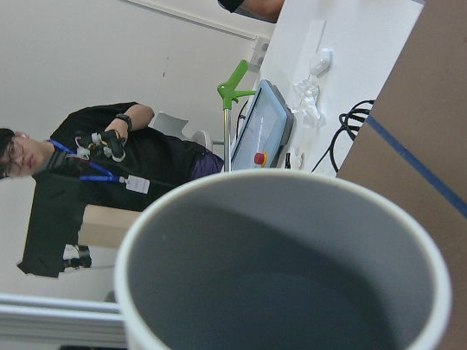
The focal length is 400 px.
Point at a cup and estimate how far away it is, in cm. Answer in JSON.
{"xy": [245, 259], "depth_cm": 15.7}
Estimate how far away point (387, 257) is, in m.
0.127
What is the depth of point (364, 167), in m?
0.482
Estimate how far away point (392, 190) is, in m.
0.431
